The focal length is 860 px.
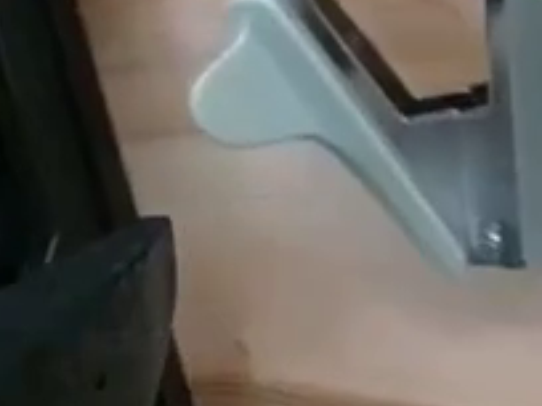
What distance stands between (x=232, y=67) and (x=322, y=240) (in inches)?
1.85

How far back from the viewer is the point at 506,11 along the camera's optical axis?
0.335 feet

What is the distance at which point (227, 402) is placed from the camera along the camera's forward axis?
194mm

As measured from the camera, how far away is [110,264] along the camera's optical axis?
3.57 inches

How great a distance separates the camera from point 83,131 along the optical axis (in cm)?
17.1

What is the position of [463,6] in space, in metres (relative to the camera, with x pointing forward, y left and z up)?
(0.130, -0.030, 0.031)

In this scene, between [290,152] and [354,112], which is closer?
[354,112]

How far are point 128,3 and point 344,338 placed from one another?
7.6cm

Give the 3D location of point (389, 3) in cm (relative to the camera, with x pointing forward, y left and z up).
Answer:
(13.5, -1.9, 3.2)

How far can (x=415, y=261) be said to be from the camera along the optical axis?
154 millimetres

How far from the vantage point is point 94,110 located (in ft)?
0.57

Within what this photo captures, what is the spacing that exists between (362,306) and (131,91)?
6.1 cm

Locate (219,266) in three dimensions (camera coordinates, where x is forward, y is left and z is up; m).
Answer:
(0.178, 0.010, -0.012)

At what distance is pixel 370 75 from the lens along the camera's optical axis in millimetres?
124

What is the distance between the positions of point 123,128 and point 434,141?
75 millimetres

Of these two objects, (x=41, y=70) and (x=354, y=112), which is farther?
(x=41, y=70)

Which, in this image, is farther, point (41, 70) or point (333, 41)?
point (41, 70)

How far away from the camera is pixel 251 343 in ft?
0.60

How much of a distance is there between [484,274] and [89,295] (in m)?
0.08

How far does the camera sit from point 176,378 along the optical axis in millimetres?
193
